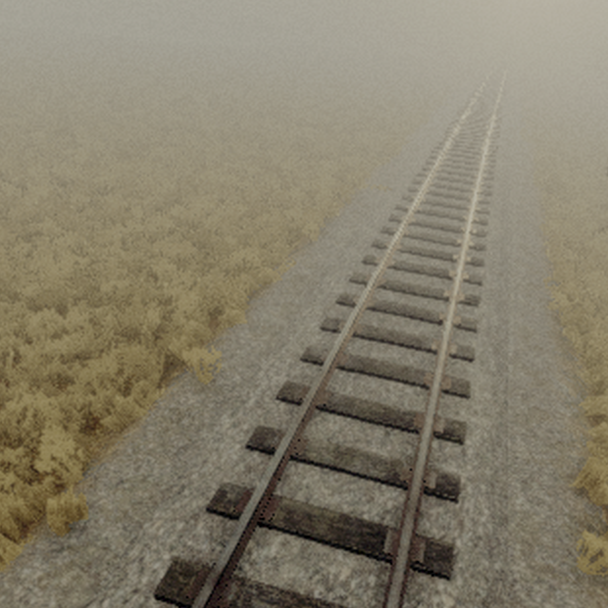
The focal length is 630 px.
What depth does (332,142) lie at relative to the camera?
2630 cm

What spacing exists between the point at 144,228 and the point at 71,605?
411 inches

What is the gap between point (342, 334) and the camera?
971 centimetres

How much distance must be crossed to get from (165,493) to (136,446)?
92cm

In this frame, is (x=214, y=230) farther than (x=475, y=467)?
Yes

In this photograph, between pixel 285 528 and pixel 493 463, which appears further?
pixel 493 463

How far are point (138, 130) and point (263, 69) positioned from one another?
2908 cm

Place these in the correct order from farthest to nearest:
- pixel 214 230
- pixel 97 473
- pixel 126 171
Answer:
pixel 126 171 > pixel 214 230 > pixel 97 473

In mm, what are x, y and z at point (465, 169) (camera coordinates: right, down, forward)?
(5828, -4852, 22152)

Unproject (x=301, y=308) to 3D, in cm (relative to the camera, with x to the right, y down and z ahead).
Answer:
(-4, 7, 1127)

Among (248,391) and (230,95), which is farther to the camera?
(230,95)

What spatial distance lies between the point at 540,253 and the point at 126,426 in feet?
36.1

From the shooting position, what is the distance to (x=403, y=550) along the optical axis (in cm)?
595

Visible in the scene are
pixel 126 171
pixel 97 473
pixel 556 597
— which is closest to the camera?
pixel 556 597

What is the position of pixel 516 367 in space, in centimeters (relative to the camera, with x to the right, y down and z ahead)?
(344, 101, 999)

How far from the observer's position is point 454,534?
648 centimetres

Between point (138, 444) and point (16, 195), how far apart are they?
37.0 ft

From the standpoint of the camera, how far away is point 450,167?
22.3 m

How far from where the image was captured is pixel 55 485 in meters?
7.51

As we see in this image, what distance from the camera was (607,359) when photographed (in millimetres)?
10777

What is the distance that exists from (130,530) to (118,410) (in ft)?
7.55

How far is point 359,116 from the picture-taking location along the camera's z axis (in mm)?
32124

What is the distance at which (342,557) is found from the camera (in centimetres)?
611
